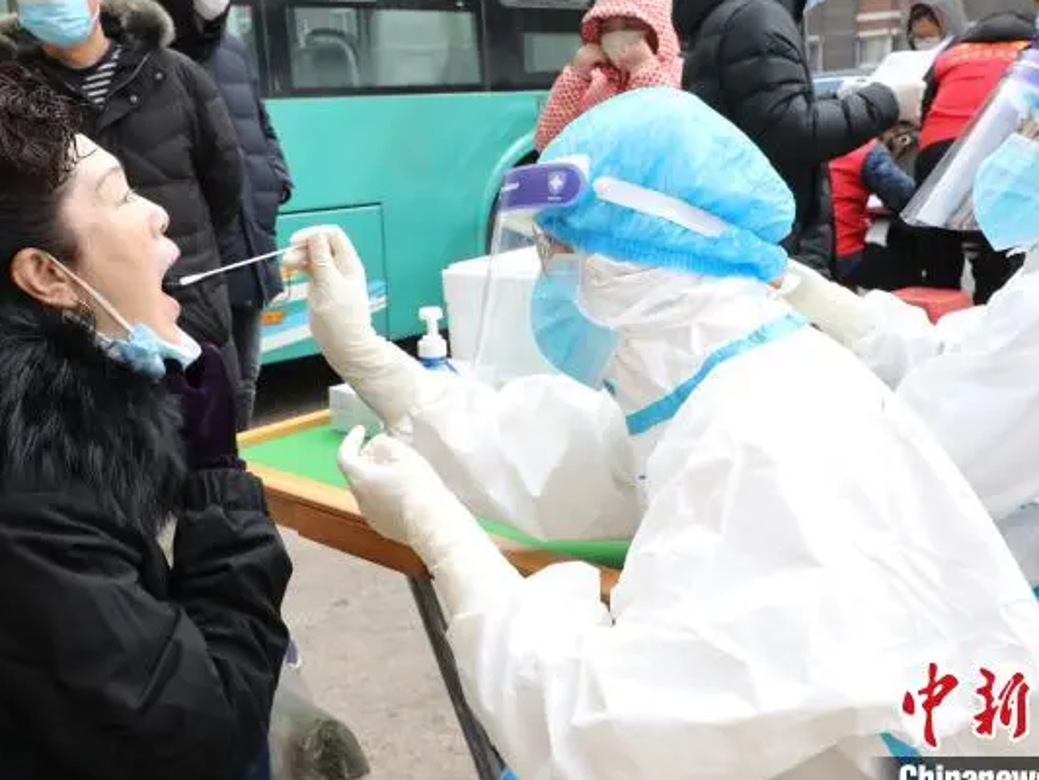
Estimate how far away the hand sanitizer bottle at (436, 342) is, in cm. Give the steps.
Edge pixels: (424, 306), (436, 370)
Physical span ≈ 12.4 cm
Span in the image = √((436 − 424)² + (370 − 306)²) = 65 px
Focal length ≈ 1120 px
Depth = focal length × physical span ÷ span in the image = 1120 × 12.4 ÷ 65 = 213.7 cm
